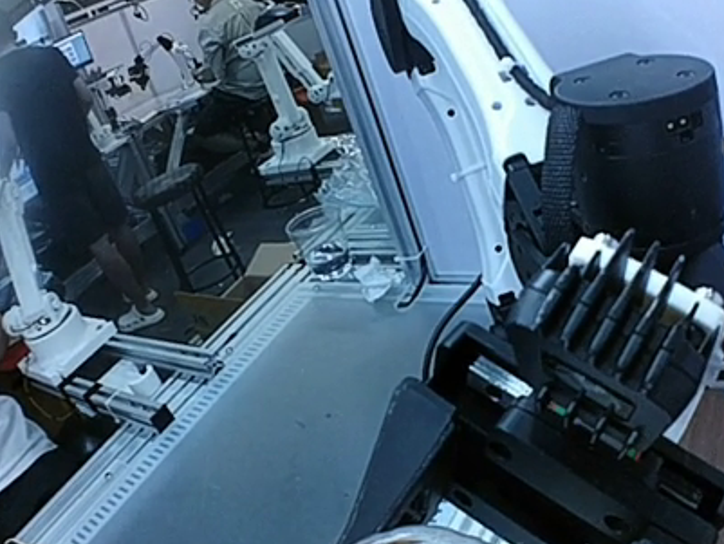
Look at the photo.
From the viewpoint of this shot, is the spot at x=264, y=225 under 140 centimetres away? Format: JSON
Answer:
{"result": false}
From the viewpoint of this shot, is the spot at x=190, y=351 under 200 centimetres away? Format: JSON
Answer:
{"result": true}
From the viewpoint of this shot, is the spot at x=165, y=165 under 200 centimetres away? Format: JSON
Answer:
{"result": false}
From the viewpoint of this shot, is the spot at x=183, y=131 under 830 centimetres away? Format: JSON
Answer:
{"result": true}
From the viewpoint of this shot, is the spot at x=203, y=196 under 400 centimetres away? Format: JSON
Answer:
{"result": true}
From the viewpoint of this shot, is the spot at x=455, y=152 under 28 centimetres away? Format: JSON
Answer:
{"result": false}
